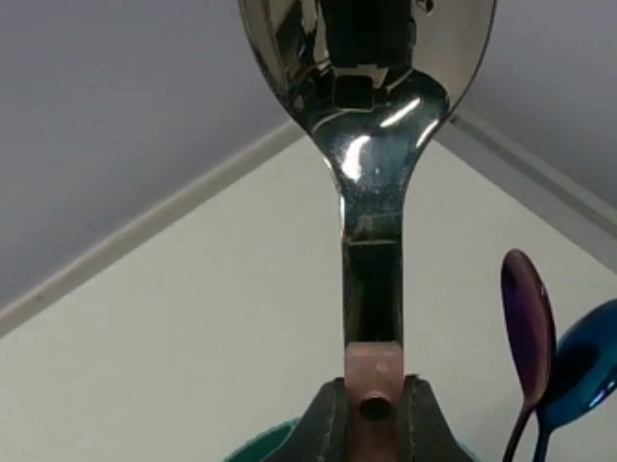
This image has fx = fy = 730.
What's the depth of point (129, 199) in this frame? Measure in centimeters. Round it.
58
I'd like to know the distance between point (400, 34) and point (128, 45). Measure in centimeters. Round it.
44
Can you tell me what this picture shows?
A shiny silver spoon is held upright by a dark gripper against a pale background, with a purple spoon and a blue spoon at the lower right.
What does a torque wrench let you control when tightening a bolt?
How much turning force is applied
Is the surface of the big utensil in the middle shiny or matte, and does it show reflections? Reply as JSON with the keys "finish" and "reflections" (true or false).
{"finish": "shiny", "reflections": true}
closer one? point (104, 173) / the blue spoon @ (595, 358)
blue spoon @ (595, 358)
